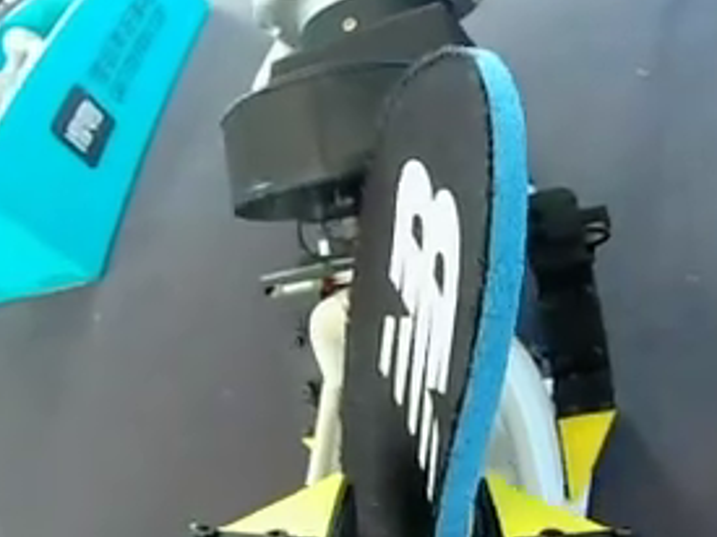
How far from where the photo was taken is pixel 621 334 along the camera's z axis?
0.736 feet

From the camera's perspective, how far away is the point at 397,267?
0.101 meters

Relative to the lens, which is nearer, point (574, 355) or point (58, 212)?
point (574, 355)

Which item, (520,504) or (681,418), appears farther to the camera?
(681,418)

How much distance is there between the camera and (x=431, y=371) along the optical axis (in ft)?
0.285

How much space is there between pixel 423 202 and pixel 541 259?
0.089 metres

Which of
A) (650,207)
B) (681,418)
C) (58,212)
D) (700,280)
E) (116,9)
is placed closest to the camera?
(681,418)

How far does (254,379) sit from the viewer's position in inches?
11.70

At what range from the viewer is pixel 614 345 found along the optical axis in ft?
0.734

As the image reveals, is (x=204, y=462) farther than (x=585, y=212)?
Yes

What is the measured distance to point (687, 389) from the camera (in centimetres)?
20.0

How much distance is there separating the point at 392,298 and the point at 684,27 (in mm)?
322

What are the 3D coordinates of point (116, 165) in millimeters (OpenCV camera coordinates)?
(-206, -86, 430)

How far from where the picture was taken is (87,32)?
40.3cm

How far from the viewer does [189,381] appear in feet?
1.036

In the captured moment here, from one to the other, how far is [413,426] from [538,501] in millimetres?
30

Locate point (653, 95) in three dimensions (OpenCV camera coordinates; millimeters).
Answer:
(169, -102, 276)

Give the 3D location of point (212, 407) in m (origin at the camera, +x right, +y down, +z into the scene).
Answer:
(-0.084, 0.079, 0.300)

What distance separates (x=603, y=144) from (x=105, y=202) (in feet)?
1.209

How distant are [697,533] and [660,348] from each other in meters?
0.083

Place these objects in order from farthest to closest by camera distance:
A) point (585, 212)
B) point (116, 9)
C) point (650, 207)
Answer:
point (116, 9)
point (650, 207)
point (585, 212)

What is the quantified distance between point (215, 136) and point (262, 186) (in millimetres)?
320

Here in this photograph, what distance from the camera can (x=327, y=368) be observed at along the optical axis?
16.5 centimetres
